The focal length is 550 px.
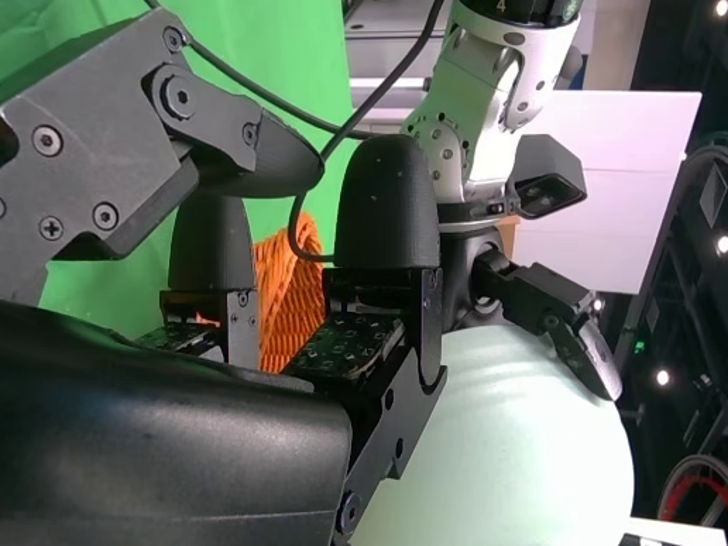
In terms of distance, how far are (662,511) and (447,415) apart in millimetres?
5494

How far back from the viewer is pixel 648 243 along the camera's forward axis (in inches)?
108.82

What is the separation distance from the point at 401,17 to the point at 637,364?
14.761ft

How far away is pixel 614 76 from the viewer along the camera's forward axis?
574.2 cm

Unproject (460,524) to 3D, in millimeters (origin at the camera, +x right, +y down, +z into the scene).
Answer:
(46, 120, 258)

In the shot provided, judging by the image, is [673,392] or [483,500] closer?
[483,500]

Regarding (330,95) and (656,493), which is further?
(656,493)

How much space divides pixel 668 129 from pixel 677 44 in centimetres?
394.1

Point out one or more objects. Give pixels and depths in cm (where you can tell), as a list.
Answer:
- white panel (634, 146): 244.4 cm
- red ring (690, 512)

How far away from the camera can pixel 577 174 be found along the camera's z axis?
0.38 metres

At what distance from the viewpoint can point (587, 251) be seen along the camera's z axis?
285.7 centimetres

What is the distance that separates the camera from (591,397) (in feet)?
0.93

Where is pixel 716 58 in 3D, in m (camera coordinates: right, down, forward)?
(3.354, -2.044, 5.247)

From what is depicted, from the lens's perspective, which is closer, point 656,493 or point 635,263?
point 635,263

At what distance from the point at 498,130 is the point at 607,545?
0.23m

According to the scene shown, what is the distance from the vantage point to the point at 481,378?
27.1 cm

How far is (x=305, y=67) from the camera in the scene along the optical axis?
65.3 cm

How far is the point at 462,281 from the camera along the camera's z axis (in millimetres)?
312
